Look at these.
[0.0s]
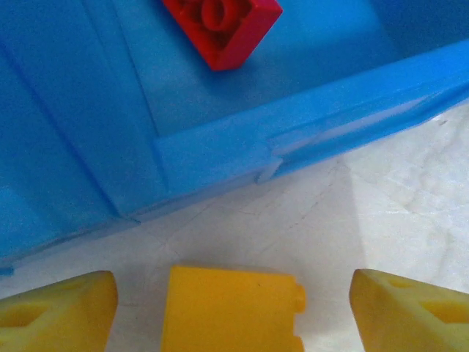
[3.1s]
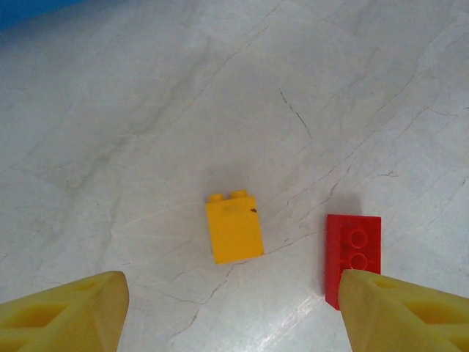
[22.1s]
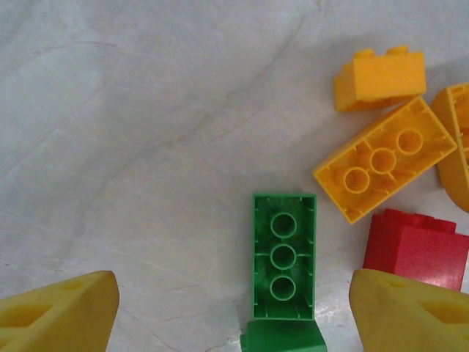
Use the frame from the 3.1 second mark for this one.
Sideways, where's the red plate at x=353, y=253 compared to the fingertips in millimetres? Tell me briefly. Approximately 85 millimeters to the right.
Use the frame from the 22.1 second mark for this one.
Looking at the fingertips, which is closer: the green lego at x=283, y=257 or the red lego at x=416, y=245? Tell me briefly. My pick is the green lego.
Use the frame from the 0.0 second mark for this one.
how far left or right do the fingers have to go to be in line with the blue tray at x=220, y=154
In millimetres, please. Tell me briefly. It comes to 3 millimeters to the left.
